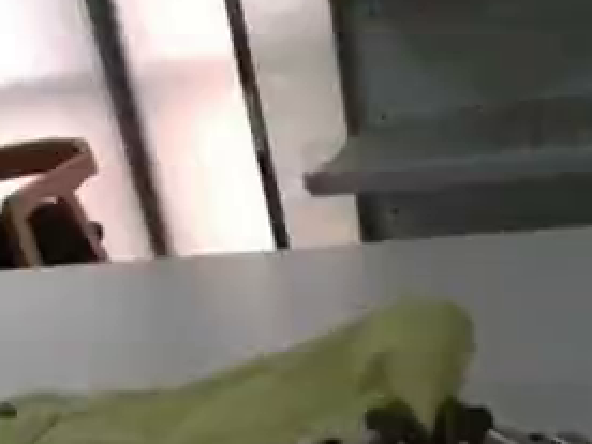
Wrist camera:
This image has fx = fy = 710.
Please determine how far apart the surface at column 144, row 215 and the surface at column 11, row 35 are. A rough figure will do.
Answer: 57 cm.
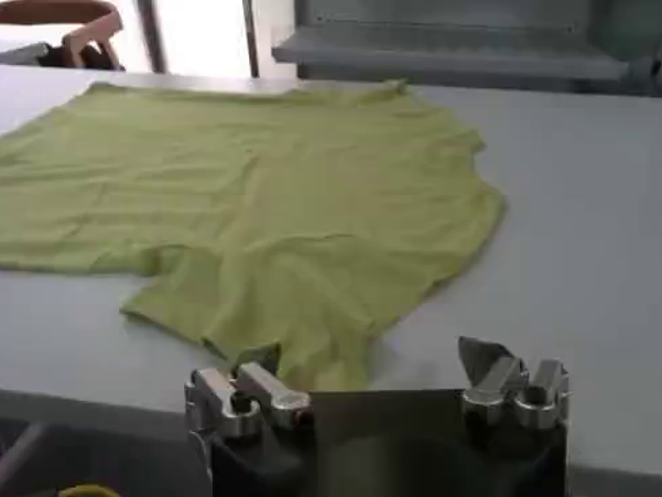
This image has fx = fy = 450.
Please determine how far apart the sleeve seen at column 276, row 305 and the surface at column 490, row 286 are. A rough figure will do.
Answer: 14 cm.
